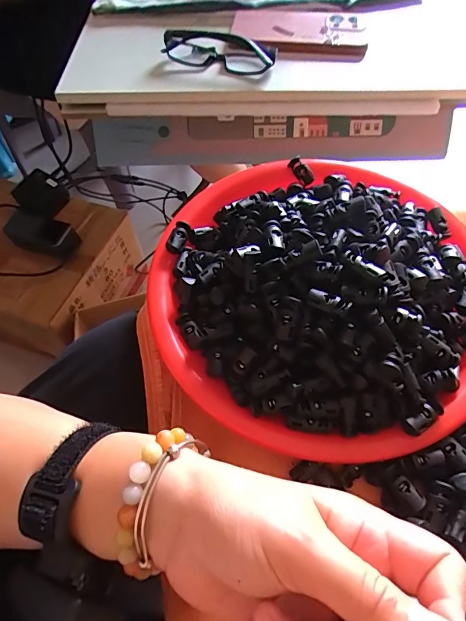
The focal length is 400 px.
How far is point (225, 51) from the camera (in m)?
0.47
